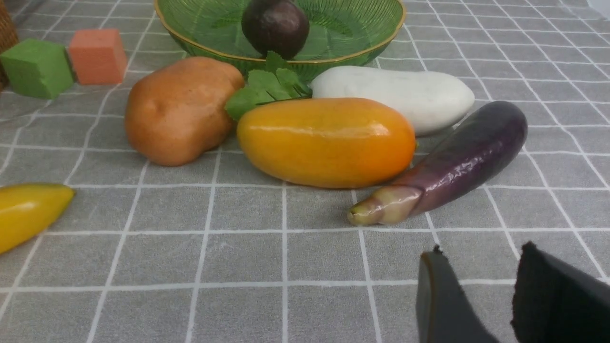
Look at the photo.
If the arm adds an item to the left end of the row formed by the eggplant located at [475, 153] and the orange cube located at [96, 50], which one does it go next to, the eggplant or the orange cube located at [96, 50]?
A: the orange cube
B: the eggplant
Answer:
A: the orange cube
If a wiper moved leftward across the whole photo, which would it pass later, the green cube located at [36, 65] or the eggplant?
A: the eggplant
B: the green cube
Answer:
B: the green cube
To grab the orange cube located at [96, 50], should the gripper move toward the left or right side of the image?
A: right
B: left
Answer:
B: left
